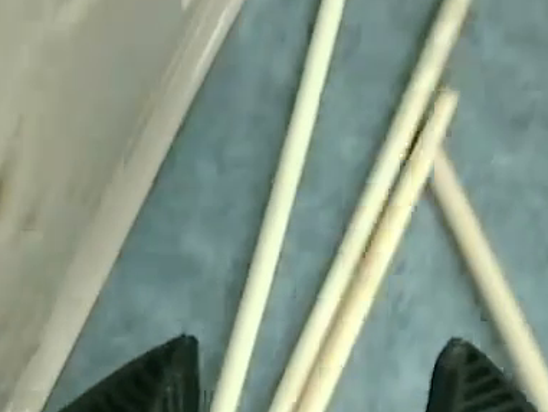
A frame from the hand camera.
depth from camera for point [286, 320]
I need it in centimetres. Roughly 15 centimetres.
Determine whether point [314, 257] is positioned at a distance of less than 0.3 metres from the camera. Yes.
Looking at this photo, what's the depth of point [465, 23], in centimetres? Roughly 15 centimetres.
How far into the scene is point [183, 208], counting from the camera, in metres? Roughly 0.14 metres.
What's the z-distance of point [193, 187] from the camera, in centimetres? Roughly 14 centimetres.
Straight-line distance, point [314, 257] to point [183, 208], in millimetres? Roughly 31 millimetres.
